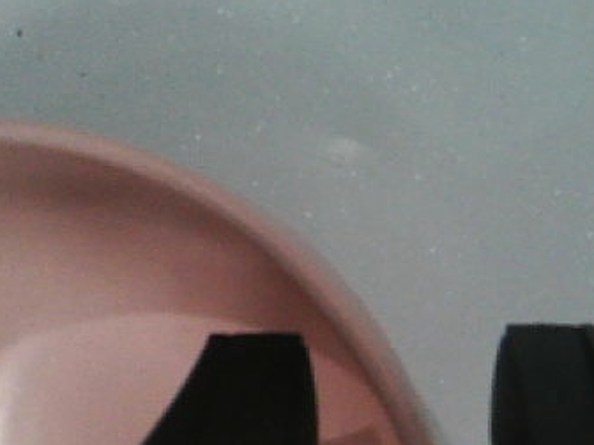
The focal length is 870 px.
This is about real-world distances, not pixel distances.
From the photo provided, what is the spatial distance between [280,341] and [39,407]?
9.3cm

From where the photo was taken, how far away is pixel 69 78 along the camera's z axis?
0.614ft

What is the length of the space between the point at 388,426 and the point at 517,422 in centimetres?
5.5

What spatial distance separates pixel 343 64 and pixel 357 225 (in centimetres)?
3.2

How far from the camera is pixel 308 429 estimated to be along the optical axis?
100 mm

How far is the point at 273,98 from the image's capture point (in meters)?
0.175

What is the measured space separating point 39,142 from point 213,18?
2.34 inches

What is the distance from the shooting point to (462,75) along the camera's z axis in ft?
0.542

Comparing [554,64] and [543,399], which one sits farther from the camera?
[554,64]

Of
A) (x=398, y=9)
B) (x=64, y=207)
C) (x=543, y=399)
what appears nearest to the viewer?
(x=543, y=399)

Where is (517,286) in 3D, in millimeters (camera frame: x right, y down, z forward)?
(42, 12, 166)

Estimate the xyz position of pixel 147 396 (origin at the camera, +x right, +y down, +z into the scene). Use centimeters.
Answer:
(-2.9, 3.4, 17.9)

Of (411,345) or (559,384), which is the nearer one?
(559,384)

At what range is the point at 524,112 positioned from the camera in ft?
0.533

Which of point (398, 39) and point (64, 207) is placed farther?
point (398, 39)

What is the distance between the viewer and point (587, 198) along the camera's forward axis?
0.161 metres

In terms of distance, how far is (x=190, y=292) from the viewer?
163 mm

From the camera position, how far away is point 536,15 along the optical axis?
160mm

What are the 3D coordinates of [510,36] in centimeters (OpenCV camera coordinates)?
(4.1, -3.6, 16.2)

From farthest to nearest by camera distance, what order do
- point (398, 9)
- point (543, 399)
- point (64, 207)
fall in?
point (398, 9)
point (64, 207)
point (543, 399)

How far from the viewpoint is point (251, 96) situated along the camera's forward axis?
17.7cm

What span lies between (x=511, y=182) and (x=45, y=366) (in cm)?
9.8

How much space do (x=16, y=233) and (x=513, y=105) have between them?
0.091 metres
